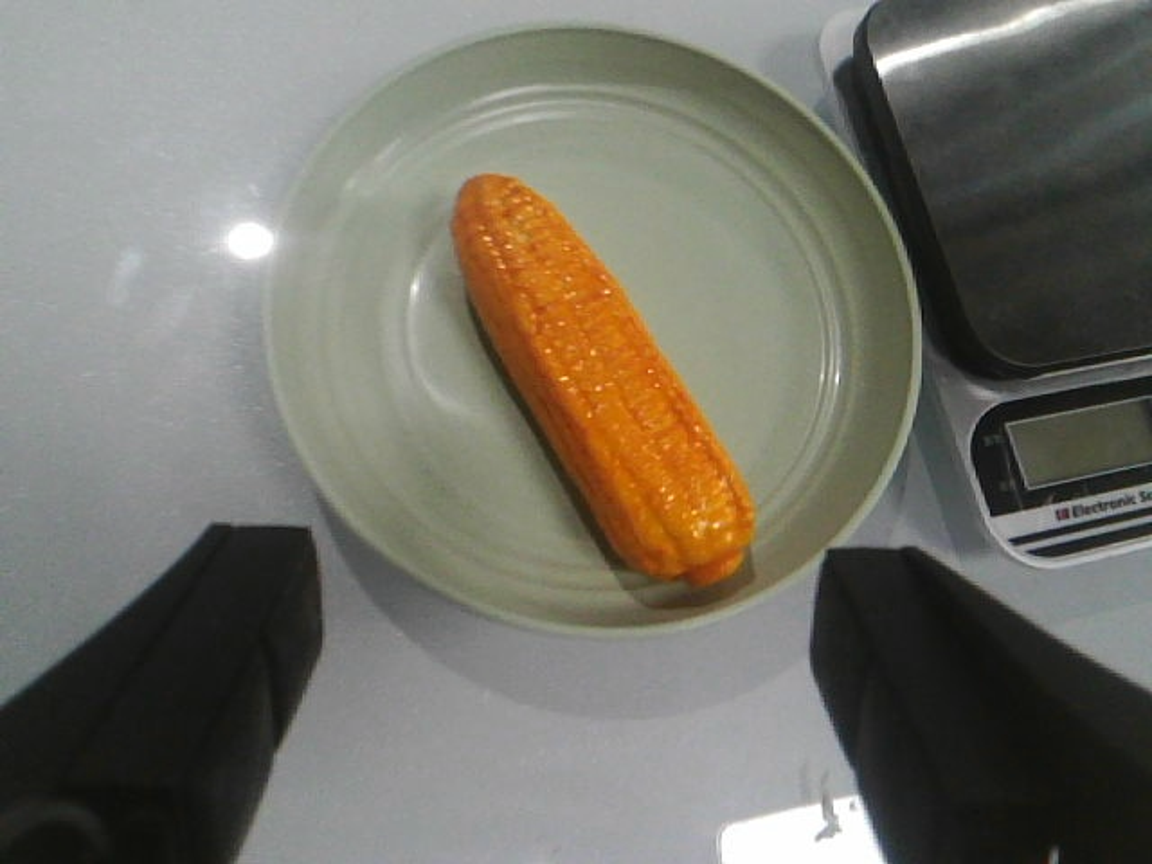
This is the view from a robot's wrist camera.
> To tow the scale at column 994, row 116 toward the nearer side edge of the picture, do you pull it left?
no
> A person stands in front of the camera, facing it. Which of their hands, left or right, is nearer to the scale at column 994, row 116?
left
